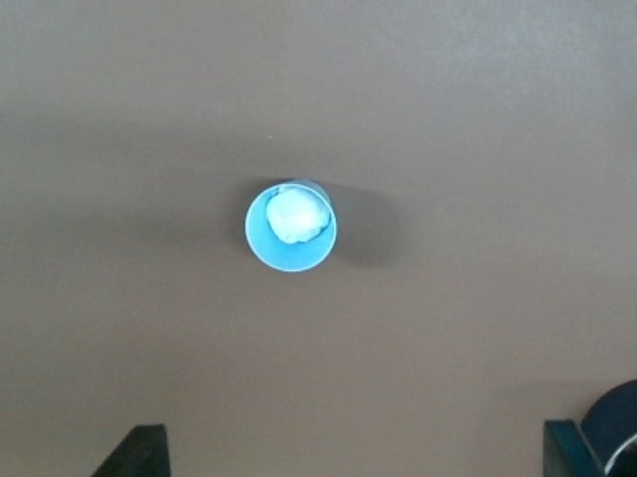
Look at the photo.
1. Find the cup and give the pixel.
(292, 226)
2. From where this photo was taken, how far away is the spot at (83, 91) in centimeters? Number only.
62.3
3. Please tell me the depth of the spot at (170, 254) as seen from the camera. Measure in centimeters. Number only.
65.8
